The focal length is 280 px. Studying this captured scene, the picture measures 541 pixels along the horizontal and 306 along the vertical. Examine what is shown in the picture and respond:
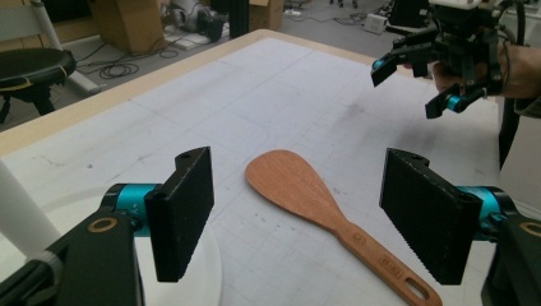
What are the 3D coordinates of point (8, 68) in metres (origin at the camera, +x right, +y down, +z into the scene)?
(-0.846, -0.272, 0.888)

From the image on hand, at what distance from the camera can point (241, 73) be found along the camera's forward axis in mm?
523

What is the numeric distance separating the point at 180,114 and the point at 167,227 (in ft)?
1.187

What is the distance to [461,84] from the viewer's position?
1.106ft

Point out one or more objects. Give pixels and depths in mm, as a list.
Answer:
- spatula [319, 205]: 284 mm

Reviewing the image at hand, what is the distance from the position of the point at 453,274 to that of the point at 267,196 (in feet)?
0.744

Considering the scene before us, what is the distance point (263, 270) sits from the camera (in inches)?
9.30

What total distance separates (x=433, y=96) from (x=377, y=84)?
0.189 metres

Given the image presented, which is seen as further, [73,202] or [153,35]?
[153,35]

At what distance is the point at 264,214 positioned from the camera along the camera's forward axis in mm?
280

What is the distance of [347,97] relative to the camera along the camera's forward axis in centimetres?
47.8

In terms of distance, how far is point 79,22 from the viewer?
7.243 feet

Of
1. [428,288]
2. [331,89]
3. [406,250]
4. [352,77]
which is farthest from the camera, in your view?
[352,77]

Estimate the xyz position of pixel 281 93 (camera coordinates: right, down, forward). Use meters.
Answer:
(0.018, -0.100, 0.473)

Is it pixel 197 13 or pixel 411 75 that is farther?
pixel 197 13

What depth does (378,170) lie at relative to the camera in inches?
13.48

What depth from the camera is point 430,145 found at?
15.26 inches

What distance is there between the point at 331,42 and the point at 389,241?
259.6 cm
